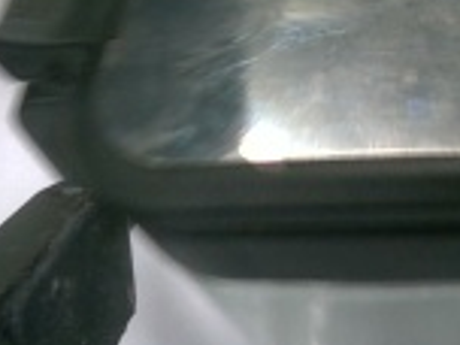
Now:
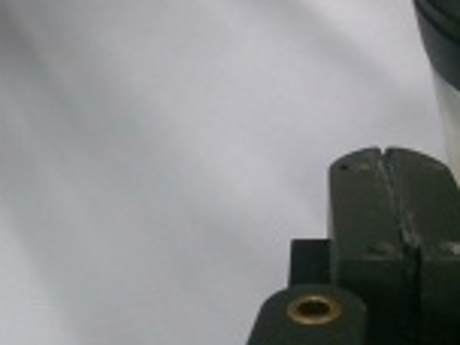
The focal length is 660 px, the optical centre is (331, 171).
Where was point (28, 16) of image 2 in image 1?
out of view
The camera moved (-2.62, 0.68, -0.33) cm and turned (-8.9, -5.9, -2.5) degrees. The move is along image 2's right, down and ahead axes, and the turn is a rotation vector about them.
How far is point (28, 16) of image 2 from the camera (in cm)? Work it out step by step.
Match in image 1: out of view, so can't triangulate
Depth ≈ 22.7 cm
